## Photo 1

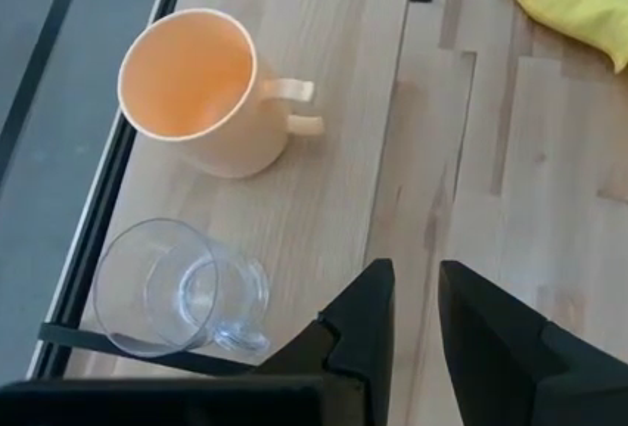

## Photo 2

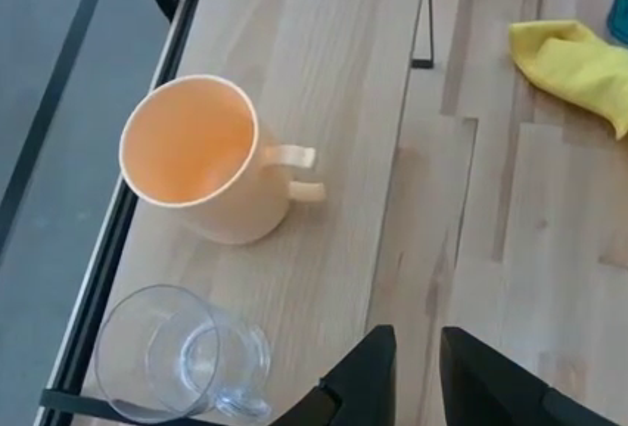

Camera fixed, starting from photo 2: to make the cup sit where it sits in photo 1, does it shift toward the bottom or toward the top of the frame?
toward the top
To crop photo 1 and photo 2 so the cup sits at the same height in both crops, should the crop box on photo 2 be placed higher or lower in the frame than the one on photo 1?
lower
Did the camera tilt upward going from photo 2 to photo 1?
no
